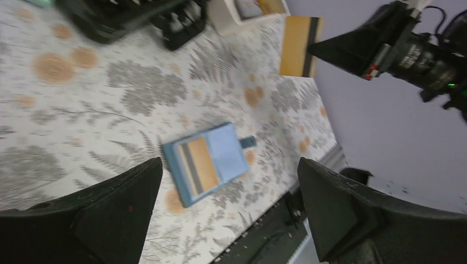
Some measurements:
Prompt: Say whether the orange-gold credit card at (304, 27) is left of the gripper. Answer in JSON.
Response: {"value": false}

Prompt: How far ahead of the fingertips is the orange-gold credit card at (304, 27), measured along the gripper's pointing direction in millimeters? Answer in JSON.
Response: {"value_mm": 256}

